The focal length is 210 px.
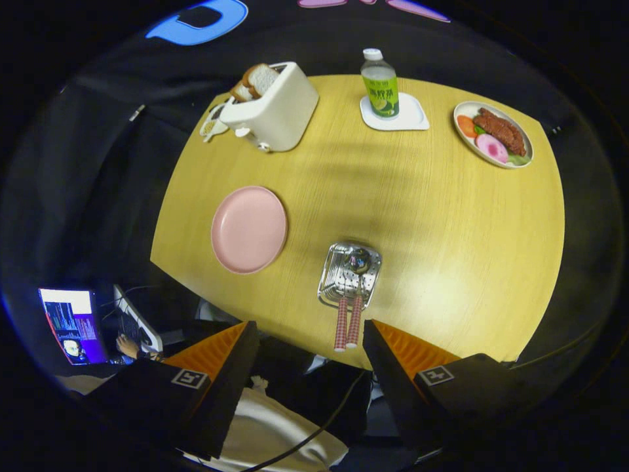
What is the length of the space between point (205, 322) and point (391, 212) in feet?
3.563

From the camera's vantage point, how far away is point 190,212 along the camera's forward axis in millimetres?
551

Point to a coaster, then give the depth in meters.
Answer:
[405,118], 0.359 meters

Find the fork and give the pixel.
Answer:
(341, 321)

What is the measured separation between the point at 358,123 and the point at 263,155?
24.2 centimetres

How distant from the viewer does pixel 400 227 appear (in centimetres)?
34.9

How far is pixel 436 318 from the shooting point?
11.76 inches

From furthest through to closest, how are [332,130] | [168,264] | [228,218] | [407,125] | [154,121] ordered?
1. [154,121]
2. [168,264]
3. [228,218]
4. [332,130]
5. [407,125]

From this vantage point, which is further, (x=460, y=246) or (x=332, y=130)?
(x=332, y=130)

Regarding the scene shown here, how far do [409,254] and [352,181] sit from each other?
185mm

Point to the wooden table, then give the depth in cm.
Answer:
(464,249), 30.2 cm

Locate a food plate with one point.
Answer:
[493,134]

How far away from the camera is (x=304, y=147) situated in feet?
1.468

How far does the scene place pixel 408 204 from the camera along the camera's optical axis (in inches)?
13.81

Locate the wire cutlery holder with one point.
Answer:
(350,274)

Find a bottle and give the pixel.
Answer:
(380,85)

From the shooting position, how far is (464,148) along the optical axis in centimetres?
31.9

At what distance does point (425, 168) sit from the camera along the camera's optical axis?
0.348 metres

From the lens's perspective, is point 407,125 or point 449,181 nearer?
point 449,181

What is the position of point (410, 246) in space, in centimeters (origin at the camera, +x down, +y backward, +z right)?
(2.0, -33.8, 16.2)

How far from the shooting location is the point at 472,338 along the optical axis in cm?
26.2

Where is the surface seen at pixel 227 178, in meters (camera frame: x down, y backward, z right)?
(-0.174, -0.513, -0.226)

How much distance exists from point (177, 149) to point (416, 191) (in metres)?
1.124
